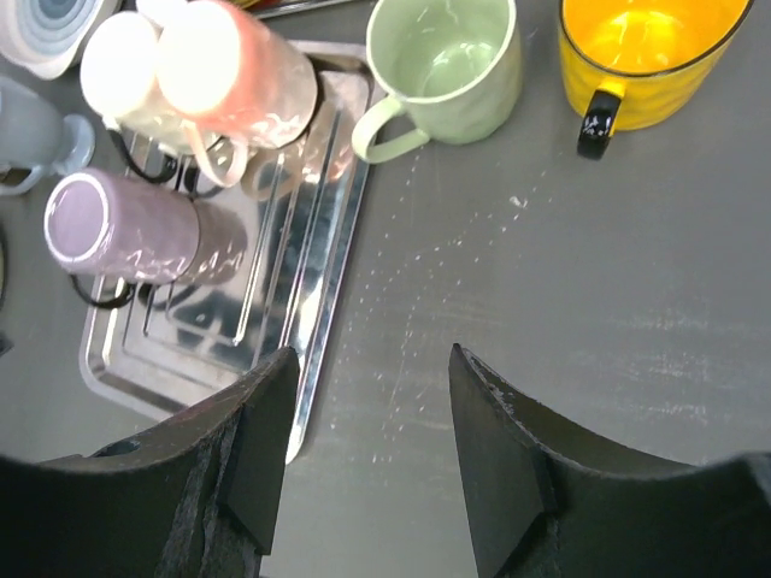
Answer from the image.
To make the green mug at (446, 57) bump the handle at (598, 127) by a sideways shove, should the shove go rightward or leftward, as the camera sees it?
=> Rightward
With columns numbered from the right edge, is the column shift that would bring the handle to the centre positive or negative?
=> Positive
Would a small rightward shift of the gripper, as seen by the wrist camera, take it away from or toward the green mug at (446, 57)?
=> Toward
